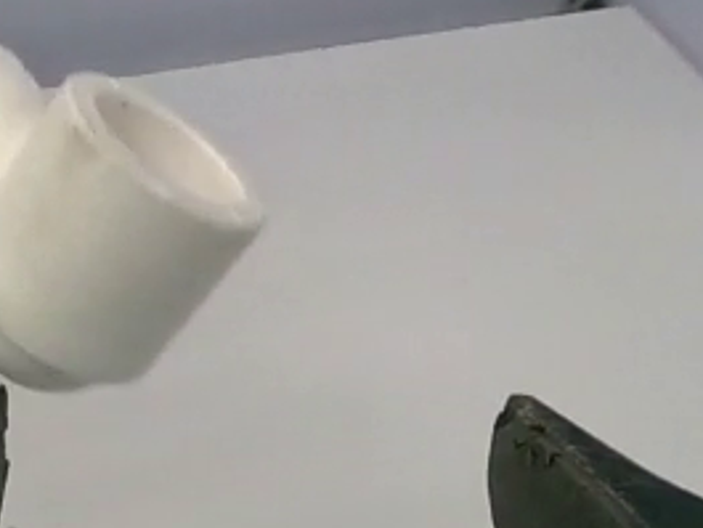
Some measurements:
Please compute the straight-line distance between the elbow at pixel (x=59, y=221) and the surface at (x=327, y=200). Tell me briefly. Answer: Somewhere around 56.5 cm.
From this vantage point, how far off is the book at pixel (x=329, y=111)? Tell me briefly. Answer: No book in view, so I can't say.
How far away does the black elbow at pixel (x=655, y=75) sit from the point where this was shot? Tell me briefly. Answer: I don't see a black elbow.
